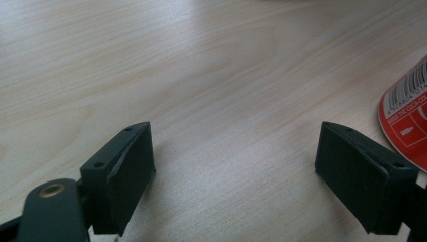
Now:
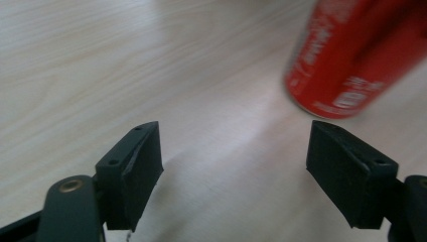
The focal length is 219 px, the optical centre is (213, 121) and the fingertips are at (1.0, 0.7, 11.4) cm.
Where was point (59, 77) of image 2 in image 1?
[96, 107]
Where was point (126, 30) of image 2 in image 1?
[174, 49]
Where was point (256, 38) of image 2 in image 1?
[332, 62]
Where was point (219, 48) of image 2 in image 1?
[286, 75]
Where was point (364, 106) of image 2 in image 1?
out of view
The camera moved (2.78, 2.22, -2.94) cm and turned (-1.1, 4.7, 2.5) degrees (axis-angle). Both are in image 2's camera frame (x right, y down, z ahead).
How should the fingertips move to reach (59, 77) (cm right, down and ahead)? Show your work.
Same point in image 1: (96, 107)
Lens distortion: small
Without the rotation = (96, 107) rotated by (1.1, -4.7, -2.5) degrees = (71, 108)
Disparity in y = 108 - 77 = 31 px
Pixels from centre = 108 - 121 = -13 px
Depth = (focal length × move down - pixels from centre × move ahead) / disparity = (219 × 2.22 - (-13) × (-2.94)) / 31 = (486.18 - 38.22) / 31 = 447.96 / 31 = 14.5 cm
Right of the camera = (x - centre x) × depth / focal length = (59 - 213) × 14.5 / 219 = -10.2 cm
Down from the camera = (y - centre y) × depth / focal length = (77 - 121) × 14.5 / 219 = -2.9 cm
From the fingertips = (right, down, depth) - fingertips = (-10.2, -2.9, 14.5) - (1.0, 0.7, 11.4) = (-11.2, -3.6, 3.1) cm
Between the fingers? no
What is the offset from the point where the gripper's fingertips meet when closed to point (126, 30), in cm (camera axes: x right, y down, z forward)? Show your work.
Same point in image 1: (174, 49)
Lens distortion: small
Without the rotation = (174, 49) rotated by (1.1, -4.7, -2.5) degrees = (152, 45)
Disparity in x = 152 - 126 = 26 px
Pixels from centre = 152 - 213 = -61 px
Depth = (focal length × move right - pixels from centre × move ahead) / disparity = (219 × 2.78 - (-61) × (-2.94)) / 26 = (608.82 - 179.34) / 26 = 429.48 / 26 = 16.5 cm
Right of the camera = (x - centre x) × depth / focal length = (126 - 213) × 16.5 / 219 = -6.6 cm
Down from the camera = (y - centre y) × depth / focal length = (30 - 121) × 16.5 / 219 = -6.9 cm
From the fingertips = (right, down, depth) - fingertips = (-6.6, -6.9, 16.5) - (1.0, 0.7, 11.4) = (-7.6, -7.6, 5.1) cm
Between the fingers? no
